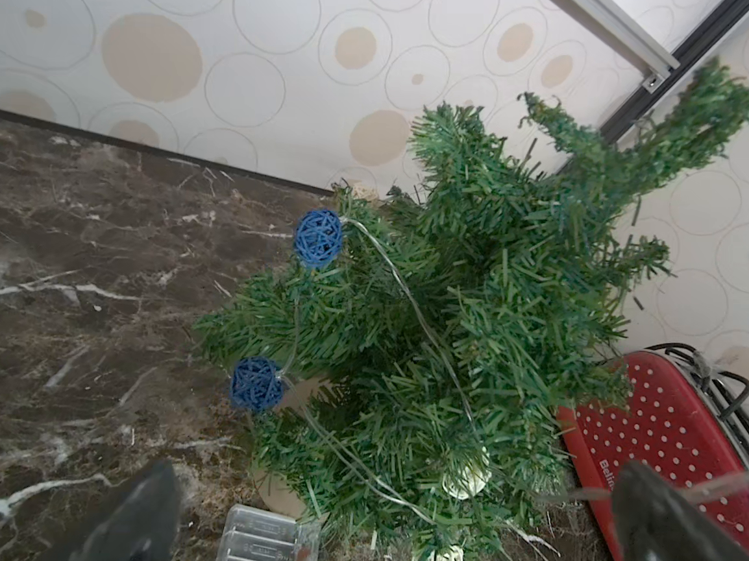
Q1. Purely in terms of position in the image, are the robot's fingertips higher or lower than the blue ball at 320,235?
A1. Lower

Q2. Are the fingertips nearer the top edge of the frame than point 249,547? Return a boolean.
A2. True

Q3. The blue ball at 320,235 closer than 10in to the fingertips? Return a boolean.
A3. True

